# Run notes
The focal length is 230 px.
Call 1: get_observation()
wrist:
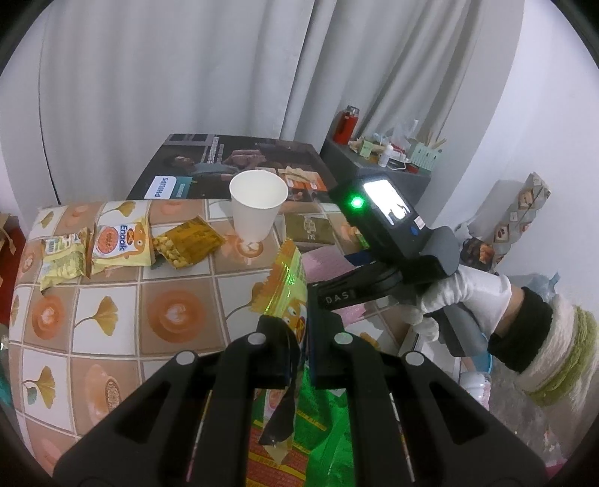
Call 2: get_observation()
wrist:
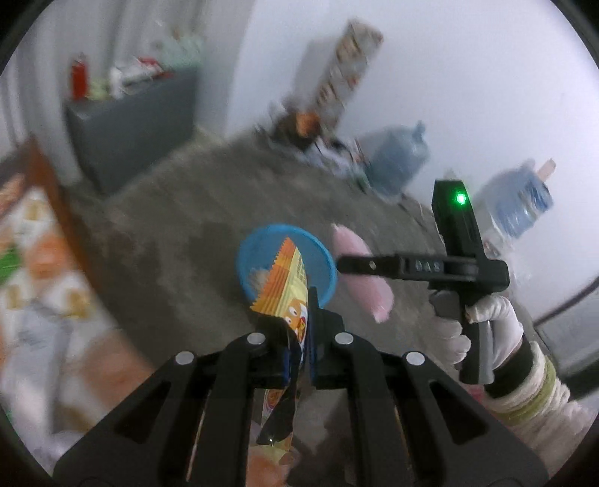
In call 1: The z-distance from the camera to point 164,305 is 23 centimeters.
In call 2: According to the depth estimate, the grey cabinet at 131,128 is 63 centimeters from the camera.
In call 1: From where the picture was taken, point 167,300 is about 23 centimeters away.
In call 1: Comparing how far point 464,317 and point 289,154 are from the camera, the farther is point 289,154.
